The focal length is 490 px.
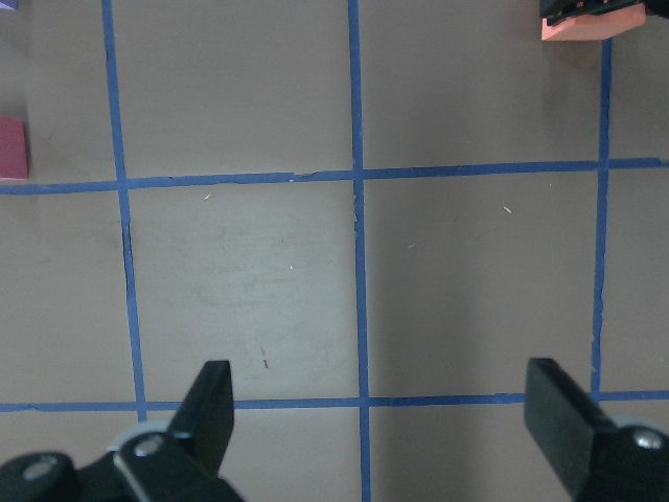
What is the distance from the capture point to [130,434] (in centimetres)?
53.3

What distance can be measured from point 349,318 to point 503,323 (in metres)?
0.158

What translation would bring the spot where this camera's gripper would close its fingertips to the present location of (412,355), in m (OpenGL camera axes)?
(0.060, -0.071, -0.350)

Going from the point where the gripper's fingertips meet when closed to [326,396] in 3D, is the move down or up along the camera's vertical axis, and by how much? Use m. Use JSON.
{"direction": "down", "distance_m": 0.118}

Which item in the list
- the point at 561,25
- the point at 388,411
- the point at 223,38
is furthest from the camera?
the point at 388,411

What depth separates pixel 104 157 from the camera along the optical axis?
494 millimetres

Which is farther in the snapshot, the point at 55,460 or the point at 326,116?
the point at 326,116

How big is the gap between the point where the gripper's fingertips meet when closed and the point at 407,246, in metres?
0.342

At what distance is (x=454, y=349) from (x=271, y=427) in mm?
212

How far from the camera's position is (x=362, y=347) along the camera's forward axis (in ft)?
1.673

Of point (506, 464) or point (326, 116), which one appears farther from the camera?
point (506, 464)

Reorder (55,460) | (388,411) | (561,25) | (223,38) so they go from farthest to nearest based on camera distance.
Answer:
(388,411), (223,38), (561,25), (55,460)

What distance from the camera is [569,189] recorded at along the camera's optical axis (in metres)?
0.481

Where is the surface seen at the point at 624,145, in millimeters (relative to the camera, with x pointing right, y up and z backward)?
(273, 100, -473)

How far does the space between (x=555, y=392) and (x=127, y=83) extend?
1.612 ft

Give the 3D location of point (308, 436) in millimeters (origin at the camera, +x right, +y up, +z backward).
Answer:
(-37, -201, -525)

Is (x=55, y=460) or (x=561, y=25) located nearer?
(x=55, y=460)

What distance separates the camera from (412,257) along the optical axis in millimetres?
496

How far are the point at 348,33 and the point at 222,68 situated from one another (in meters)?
0.127

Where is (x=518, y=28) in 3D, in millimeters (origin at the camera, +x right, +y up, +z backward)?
(167, 209, -463)

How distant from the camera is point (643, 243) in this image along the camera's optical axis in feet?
1.592

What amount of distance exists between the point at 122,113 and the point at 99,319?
0.706 ft

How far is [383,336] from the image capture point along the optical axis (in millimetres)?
508

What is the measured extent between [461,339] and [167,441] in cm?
43.7

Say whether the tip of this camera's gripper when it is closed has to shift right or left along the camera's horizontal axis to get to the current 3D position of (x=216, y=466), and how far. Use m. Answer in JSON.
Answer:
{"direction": "left", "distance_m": 0.045}

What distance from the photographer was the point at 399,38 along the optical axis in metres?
0.468

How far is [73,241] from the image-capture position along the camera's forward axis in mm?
506
